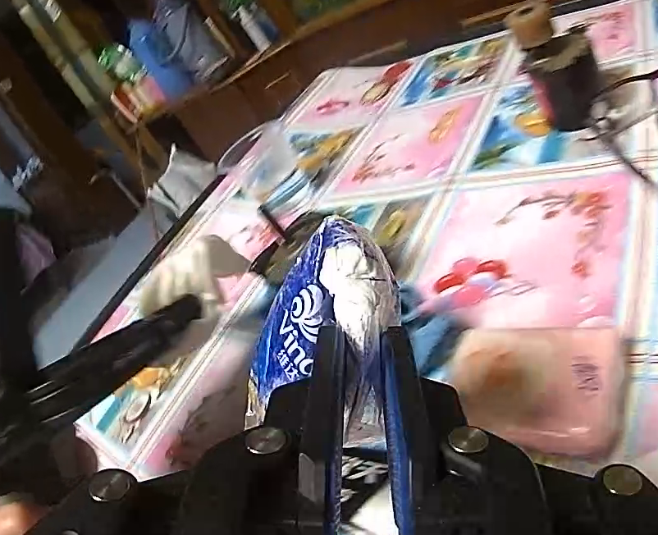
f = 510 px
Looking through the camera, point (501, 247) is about 11.6 inches away.
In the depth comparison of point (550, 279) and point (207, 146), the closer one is point (550, 279).
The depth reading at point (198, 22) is 65.3 inches.
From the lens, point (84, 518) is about 2.5 inches away.
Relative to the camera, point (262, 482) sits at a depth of 3.1 inches.
